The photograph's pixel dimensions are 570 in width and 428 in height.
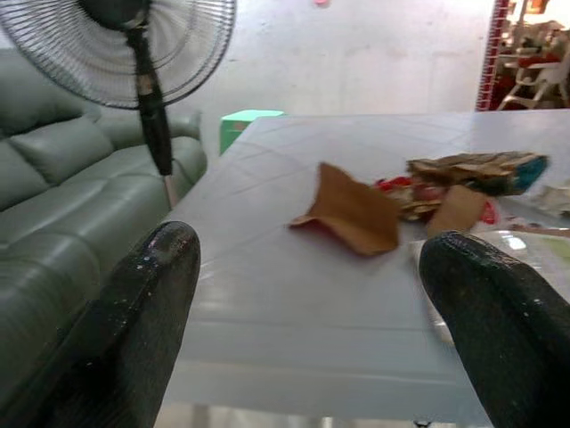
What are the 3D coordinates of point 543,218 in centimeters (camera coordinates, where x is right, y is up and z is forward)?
(25.3, -0.4, 35.8)

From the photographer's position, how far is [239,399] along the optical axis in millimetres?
225

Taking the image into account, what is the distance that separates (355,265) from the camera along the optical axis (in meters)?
0.308

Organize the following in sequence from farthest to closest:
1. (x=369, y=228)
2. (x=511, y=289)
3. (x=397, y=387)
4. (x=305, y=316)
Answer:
(x=369, y=228) → (x=305, y=316) → (x=397, y=387) → (x=511, y=289)

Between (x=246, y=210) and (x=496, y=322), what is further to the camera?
(x=246, y=210)

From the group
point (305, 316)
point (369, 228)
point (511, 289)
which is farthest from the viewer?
point (369, 228)

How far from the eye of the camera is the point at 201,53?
0.756 metres

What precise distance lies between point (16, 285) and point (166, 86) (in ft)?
1.956

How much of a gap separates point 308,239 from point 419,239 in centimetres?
10.2

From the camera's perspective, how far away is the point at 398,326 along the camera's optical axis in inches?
9.48

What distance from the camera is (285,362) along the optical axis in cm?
21.9

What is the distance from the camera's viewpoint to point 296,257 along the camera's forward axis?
1.057 ft

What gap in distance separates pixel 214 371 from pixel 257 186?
0.298 metres

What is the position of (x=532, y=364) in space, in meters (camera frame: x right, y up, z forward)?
(0.041, -0.025, 0.061)

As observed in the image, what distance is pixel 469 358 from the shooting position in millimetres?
81

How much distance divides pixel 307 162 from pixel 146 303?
0.520 metres

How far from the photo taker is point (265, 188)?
1.573 feet

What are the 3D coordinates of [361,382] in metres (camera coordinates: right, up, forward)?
(0.042, -0.098, 0.210)

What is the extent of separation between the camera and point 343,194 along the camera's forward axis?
1.181 ft

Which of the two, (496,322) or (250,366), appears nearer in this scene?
(496,322)

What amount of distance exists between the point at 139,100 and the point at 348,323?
29.97 inches

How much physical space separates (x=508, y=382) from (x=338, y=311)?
19.4 cm

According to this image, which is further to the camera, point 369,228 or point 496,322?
point 369,228
